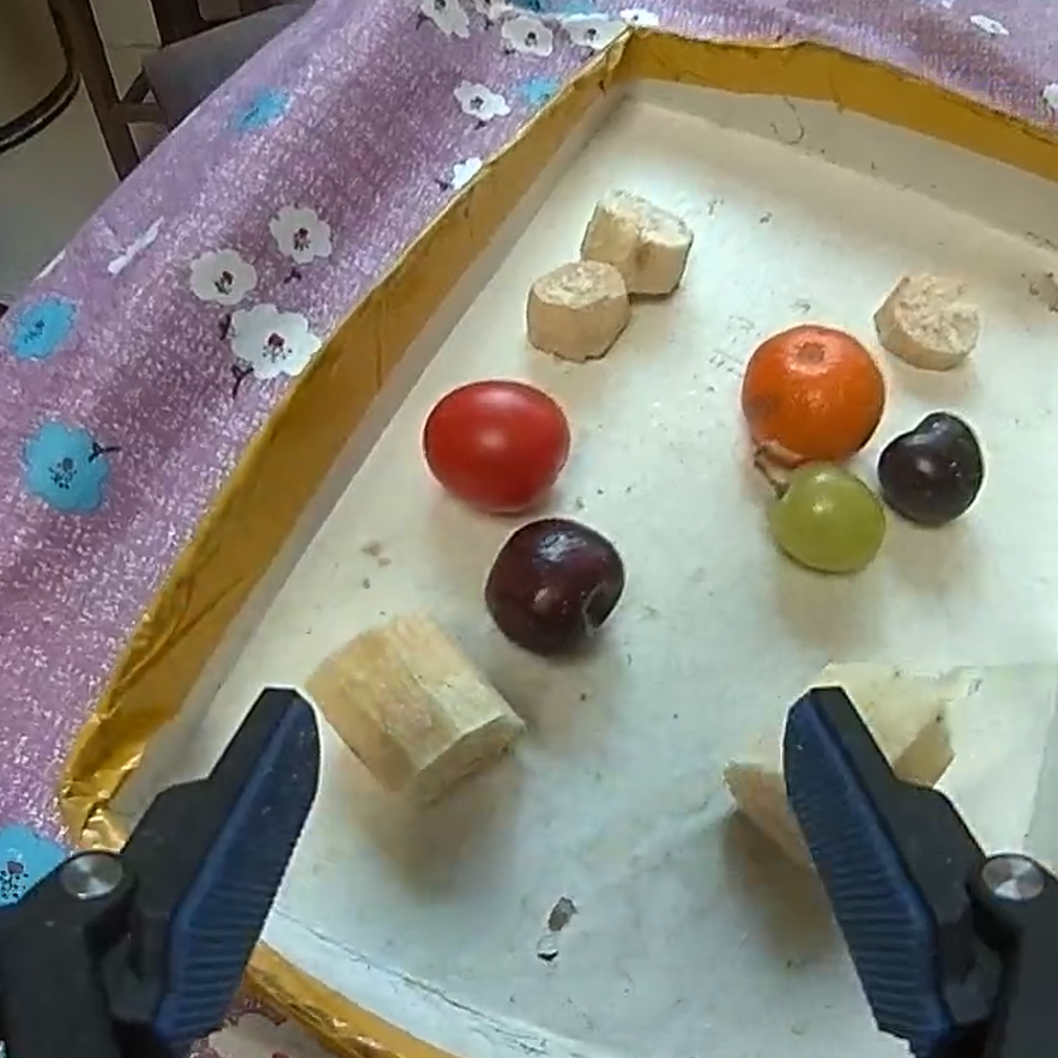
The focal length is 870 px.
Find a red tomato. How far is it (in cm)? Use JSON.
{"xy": [493, 438], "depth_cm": 18.7}
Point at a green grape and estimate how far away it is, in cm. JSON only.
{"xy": [830, 520], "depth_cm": 18.5}
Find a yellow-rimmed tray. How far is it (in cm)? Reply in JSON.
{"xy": [689, 1043], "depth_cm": 13.9}
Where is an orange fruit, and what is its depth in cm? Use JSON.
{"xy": [814, 393], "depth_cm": 19.5}
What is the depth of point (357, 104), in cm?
25.6
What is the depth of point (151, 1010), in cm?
6.0
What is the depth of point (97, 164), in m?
1.447
